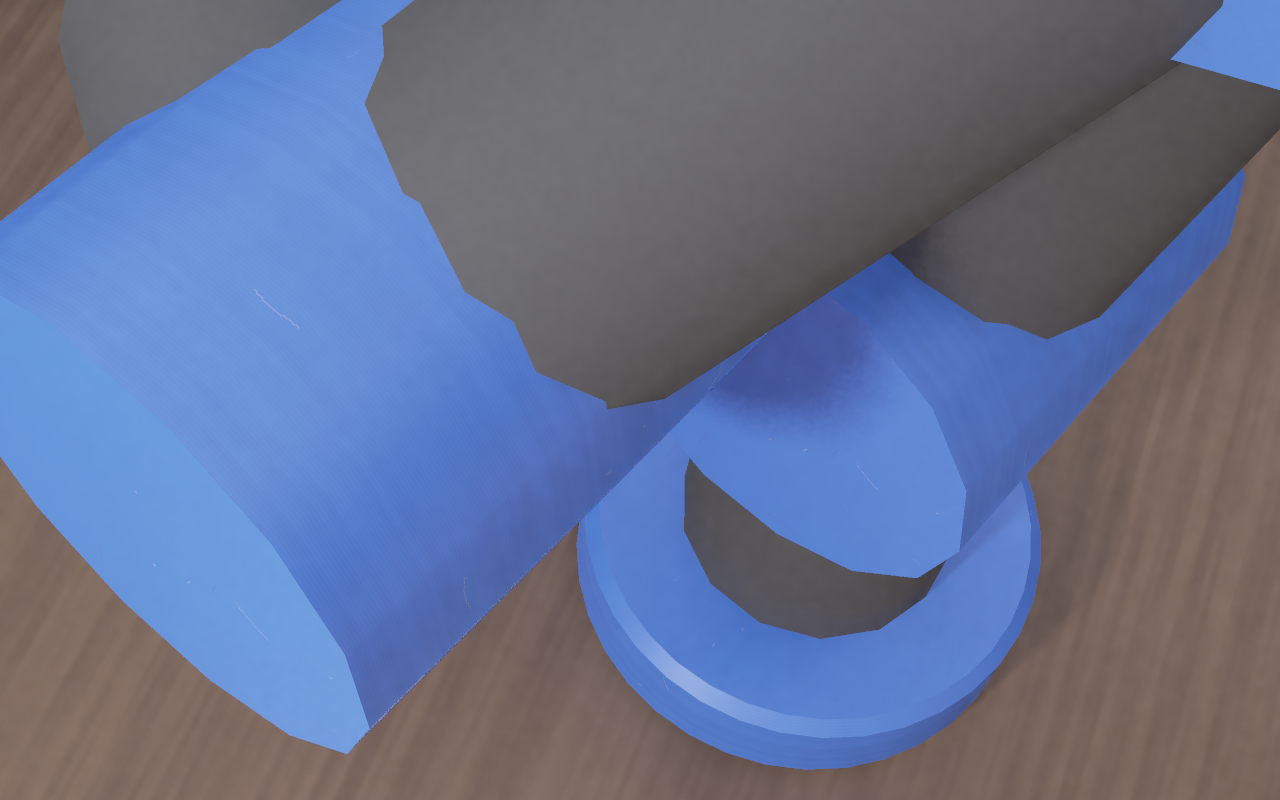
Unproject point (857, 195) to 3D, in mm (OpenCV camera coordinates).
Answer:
(33, -31, 320)

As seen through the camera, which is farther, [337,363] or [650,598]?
[650,598]

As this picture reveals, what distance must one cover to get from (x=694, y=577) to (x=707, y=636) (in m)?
0.019

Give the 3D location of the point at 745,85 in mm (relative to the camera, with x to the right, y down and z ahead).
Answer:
(15, -46, 307)

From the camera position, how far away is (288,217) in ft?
1.054

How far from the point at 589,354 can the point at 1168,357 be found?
16.30 inches

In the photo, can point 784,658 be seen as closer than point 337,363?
No

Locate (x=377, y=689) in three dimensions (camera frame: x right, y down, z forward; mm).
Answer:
(-42, 46, 333)

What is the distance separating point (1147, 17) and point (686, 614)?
324 millimetres

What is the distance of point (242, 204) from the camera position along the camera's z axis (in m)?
0.321

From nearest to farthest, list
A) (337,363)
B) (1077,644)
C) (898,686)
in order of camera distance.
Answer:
(337,363) → (898,686) → (1077,644)

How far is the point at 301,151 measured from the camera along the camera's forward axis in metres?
0.327

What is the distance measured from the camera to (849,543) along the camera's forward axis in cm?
49.5

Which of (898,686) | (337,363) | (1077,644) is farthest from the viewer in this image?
(1077,644)

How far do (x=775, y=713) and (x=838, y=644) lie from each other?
29 millimetres

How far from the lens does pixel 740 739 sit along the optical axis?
60.4cm

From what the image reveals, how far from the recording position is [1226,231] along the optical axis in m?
0.505

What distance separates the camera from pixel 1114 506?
26.53 inches

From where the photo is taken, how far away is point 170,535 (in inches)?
13.45

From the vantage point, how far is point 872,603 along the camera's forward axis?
586mm

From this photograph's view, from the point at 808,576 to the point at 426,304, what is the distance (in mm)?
267

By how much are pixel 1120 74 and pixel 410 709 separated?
36.0 centimetres
